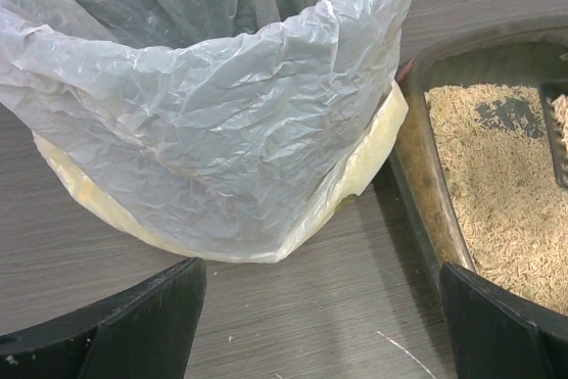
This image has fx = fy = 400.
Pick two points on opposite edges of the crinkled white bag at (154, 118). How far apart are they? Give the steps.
Physical size ≈ 25.3 cm
Endpoints: (19, 118), (403, 118)
Size in the image = 403 - 19 = 384 px
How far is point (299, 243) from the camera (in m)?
0.315
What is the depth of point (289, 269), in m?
0.403
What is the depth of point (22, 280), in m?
0.384
